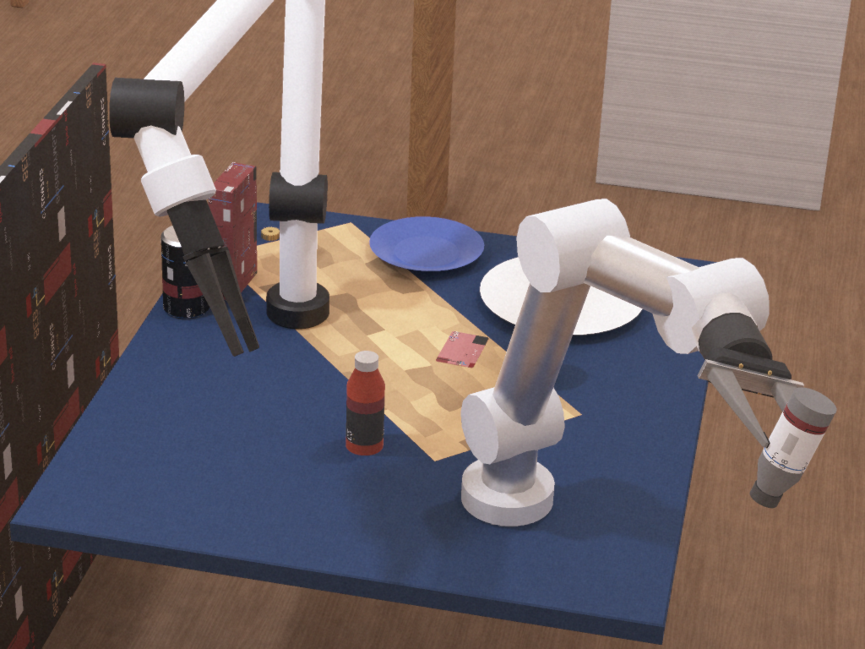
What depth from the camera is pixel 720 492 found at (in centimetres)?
369.7

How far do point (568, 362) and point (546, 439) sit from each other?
1.245ft

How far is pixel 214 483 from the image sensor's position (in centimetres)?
256.2

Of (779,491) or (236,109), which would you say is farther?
(236,109)

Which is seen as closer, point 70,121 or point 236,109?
point 70,121

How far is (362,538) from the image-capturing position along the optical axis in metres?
2.474

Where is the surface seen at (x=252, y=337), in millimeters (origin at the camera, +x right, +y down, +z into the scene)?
(-206, 15, 2345)

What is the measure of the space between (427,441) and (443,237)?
0.556 meters

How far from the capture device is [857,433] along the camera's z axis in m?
3.880

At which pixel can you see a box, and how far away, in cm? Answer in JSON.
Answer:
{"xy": [237, 218], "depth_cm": 290.5}

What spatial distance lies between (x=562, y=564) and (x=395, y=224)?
2.793ft

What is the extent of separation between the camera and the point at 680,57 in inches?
179.48

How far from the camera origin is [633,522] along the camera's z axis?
8.280 feet

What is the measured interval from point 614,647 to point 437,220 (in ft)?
2.462

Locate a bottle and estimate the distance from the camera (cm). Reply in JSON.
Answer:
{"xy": [365, 406], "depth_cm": 259.0}

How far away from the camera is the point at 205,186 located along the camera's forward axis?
7.565 ft

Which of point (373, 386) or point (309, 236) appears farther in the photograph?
point (309, 236)

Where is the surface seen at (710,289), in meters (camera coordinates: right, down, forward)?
(0.298, -0.038, 2.204)

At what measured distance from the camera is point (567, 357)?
2855mm
